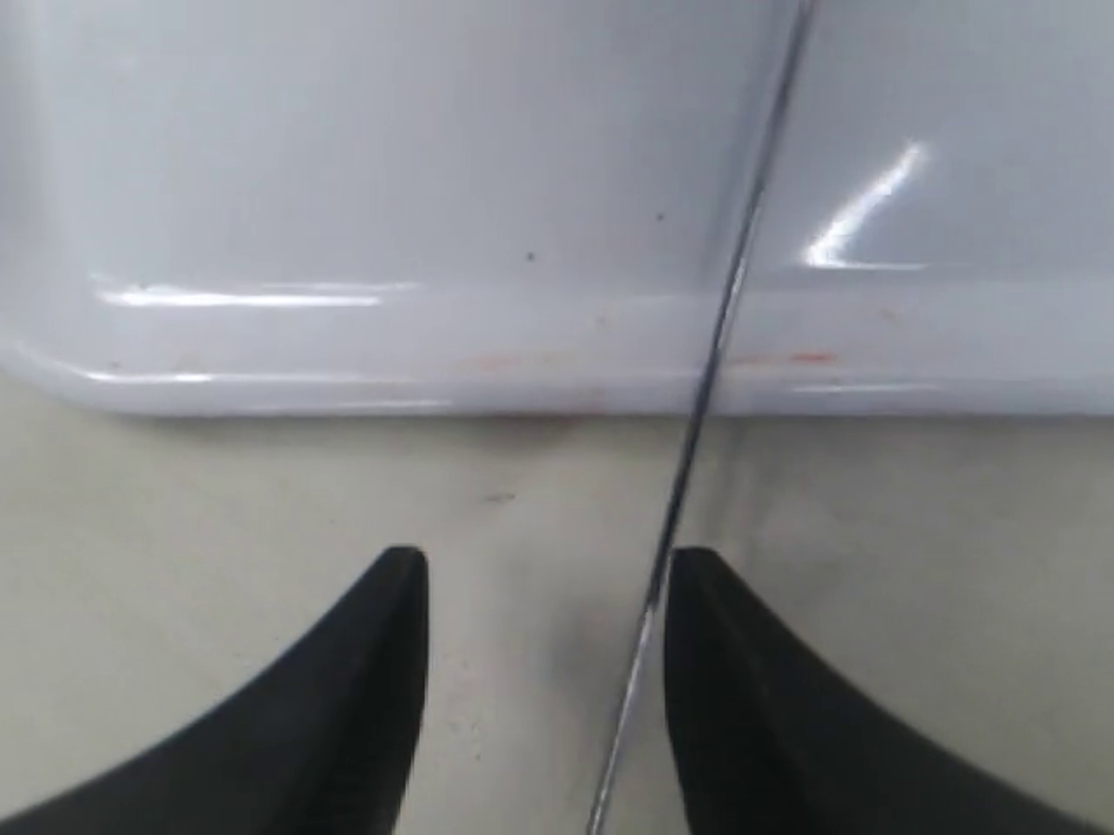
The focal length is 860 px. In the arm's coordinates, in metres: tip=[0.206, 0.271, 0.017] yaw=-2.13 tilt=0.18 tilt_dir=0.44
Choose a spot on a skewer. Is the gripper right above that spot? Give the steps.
Skewer: pixel (695, 418)
Spot straight below the gripper: (571, 532)
Gap right in the picture ≈ 0.019 m
Gap up in the picture ≈ 0.021 m
Picture right, in the arm's axes = (cos(yaw), sin(yaw)) = (cos(-2.13), sin(-2.13)) = (-0.531, -0.848)
Picture up, in the arm's axes = (-sin(yaw), cos(yaw)) = (0.848, -0.531)
Move = gap right * picture right + gap up * picture up = 0.019 * (-0.531, -0.848) + 0.021 * (0.848, -0.531) = (0.008, -0.027) m
Goal = tip + move = (0.206, 0.271) + (0.008, -0.027) = (0.214, 0.244) m
Length of the move = sqrt(0.008^2 + (-0.027)^2) = 0.028 m
Lined up (within 0.02 m)? 0.028 >= 0.02, so no
